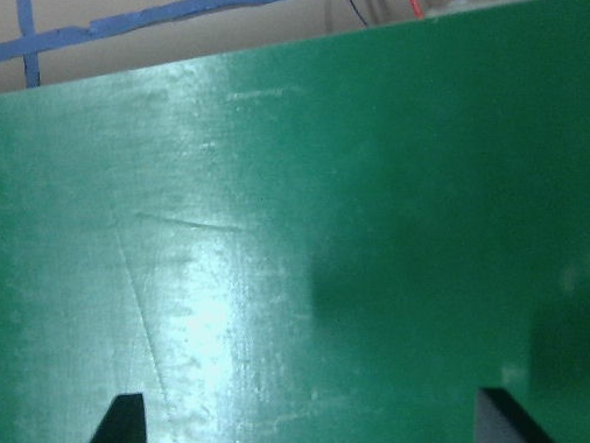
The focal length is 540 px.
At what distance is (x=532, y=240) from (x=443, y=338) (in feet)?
0.126

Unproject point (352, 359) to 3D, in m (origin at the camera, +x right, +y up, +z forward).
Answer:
(0.018, -0.044, 0.174)

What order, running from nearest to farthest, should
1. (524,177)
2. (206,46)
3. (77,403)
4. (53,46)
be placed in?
(524,177), (77,403), (206,46), (53,46)

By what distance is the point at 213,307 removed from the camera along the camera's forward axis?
0.187 metres

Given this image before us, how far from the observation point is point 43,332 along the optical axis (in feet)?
0.698

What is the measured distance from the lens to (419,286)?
0.165m

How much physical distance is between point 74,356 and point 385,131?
147 millimetres

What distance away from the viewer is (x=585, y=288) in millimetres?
152

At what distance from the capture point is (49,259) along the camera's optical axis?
20.8 cm

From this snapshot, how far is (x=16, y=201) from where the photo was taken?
209mm

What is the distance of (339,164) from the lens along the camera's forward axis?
0.168m

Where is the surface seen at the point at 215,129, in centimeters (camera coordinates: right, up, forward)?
(-2.7, 3.1, 17.9)

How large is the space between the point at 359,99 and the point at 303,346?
0.267 feet

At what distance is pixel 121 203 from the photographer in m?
0.194

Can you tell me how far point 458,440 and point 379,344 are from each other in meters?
0.036

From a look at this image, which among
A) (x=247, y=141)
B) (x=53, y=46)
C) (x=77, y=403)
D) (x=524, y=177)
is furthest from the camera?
(x=53, y=46)

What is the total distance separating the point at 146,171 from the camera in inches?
7.44

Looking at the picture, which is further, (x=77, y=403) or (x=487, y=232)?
(x=77, y=403)

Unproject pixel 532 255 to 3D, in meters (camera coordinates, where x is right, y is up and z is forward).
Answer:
(0.066, -0.010, 0.155)

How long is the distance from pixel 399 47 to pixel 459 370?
9.7 cm

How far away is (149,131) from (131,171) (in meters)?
0.017

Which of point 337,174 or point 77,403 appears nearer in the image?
point 337,174
